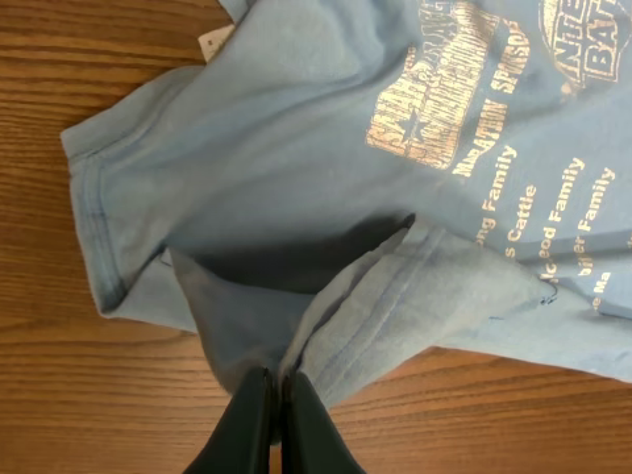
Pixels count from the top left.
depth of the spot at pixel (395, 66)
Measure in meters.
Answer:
~0.231m
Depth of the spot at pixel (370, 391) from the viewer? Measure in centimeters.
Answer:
~29.3cm
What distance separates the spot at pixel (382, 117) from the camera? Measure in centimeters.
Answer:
~23.8cm
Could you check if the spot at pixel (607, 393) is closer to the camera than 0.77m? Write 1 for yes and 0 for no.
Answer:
1
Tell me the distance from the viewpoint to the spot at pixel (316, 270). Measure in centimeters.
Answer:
~25.8cm
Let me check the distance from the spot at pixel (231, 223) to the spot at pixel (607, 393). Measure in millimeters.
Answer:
~291mm
